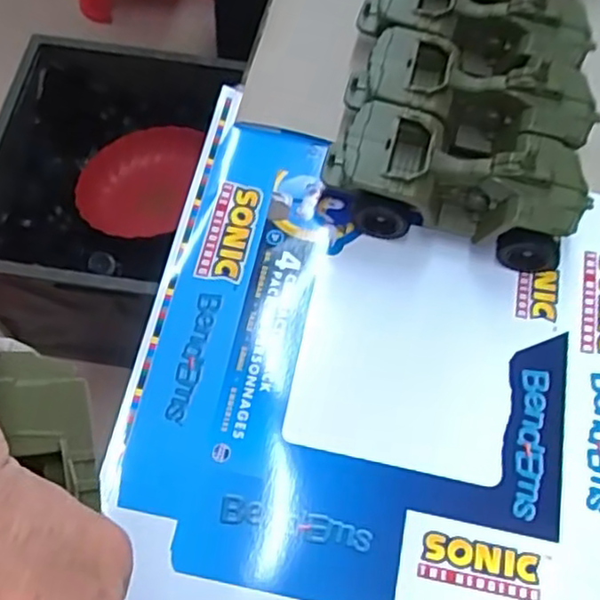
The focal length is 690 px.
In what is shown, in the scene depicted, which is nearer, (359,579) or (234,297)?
(359,579)

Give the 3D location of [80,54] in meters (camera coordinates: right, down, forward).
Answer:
(-0.354, -0.395, 1.119)

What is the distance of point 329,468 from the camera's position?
0.468 m

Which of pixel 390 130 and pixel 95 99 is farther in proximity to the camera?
pixel 95 99

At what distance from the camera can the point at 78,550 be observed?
17.6 cm

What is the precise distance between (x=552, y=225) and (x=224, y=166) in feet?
0.843

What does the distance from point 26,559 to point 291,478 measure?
312 millimetres

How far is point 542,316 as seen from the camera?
526 millimetres

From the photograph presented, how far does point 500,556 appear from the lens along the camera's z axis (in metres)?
0.451

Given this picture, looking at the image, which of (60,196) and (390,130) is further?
(60,196)

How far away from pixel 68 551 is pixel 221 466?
29.8 centimetres

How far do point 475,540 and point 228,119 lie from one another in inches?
15.00

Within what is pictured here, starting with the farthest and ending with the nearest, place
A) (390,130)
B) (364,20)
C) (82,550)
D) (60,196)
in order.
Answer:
(60,196), (364,20), (390,130), (82,550)

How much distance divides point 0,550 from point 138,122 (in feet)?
3.634

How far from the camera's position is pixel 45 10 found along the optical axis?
1.713 meters

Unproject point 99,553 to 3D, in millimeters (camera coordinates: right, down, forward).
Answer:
(-53, 67, 182)

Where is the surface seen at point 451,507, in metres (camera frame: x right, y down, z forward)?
(0.101, 0.138, 0.462)

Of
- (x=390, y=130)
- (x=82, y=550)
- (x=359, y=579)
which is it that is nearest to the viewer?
(x=82, y=550)

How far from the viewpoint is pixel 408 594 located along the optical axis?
1.434 feet

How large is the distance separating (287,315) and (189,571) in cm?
18.9

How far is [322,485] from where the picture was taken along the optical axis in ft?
1.513

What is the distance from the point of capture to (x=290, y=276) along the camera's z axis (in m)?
0.532

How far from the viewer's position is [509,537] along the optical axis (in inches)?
17.96
